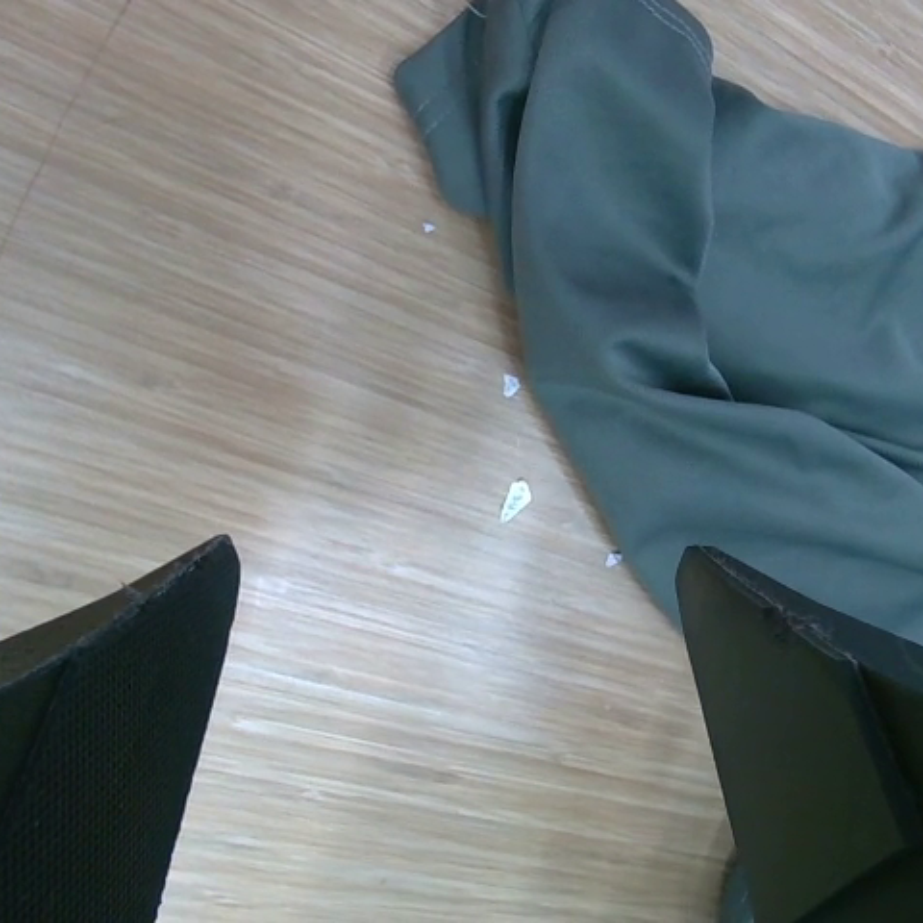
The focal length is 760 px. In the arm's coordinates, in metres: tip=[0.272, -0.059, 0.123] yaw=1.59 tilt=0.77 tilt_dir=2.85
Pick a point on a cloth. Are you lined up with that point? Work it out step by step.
Cloth: pixel (810, 335)
Going straight down, the gripper lands at: (372, 472)
Error right in the image ≈ 0.157 m
Error up in the image ≈ 0.047 m
Image right, in the arm's axes = (cos(yaw), sin(yaw)) = (cos(1.59), sin(1.59)) = (-0.019, 1.000)
Image up, in the arm's axes = (-sin(yaw), cos(yaw)) = (-1.000, -0.019)
Move = error right × image right + error up × image up = 0.157 × (-0.019, 1.000) + 0.047 × (-1.000, -0.019) = (-0.050, 0.156) m
Target = tip + move = (0.272, -0.059) + (-0.050, 0.156) = (0.222, 0.097) m
Length of the move = √((-0.050)² + 0.156²) = 0.164 m
Lined up (within 0.02 m)? 0.164 ≥ 0.02, so no
